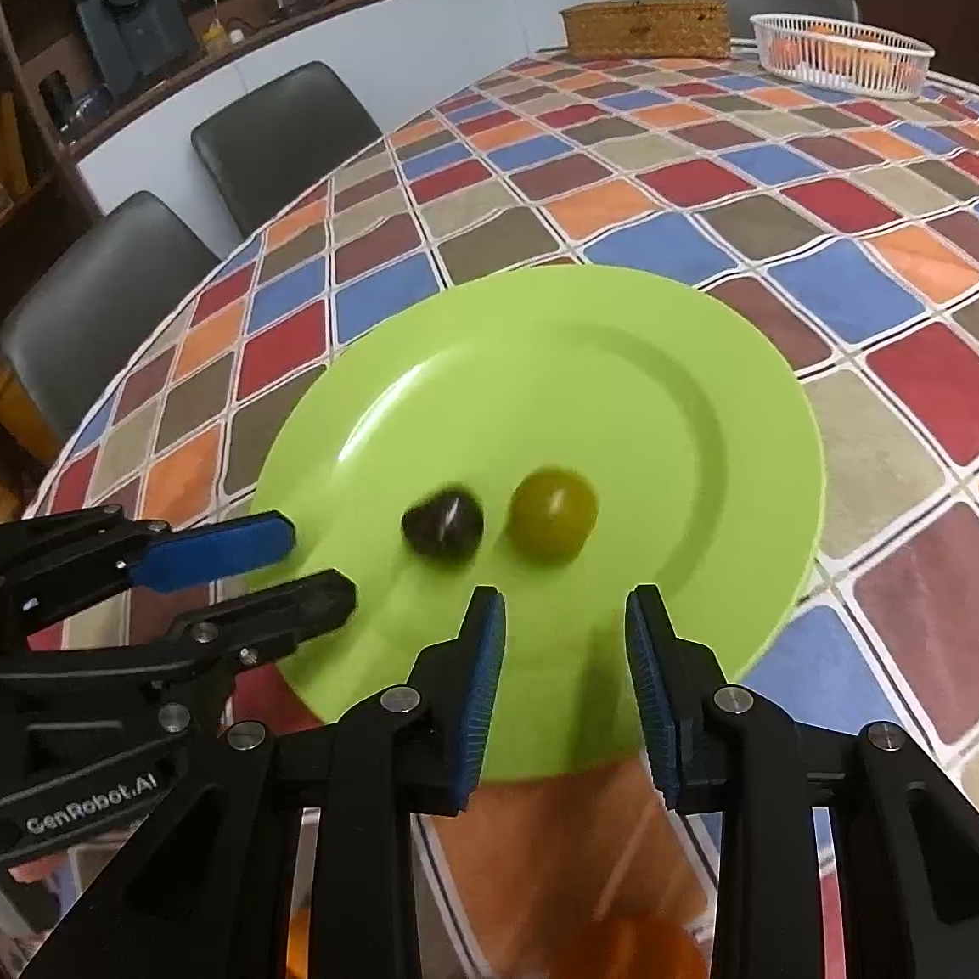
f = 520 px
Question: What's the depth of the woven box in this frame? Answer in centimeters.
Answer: About 57.9 cm from the camera.

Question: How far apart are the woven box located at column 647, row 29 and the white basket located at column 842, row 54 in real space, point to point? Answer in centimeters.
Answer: The distance is about 29.7 cm.

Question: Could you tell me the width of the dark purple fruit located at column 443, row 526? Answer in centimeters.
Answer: Somewhere near 2.7 cm.

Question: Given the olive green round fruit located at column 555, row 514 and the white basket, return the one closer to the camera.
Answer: The nearer one is the olive green round fruit.

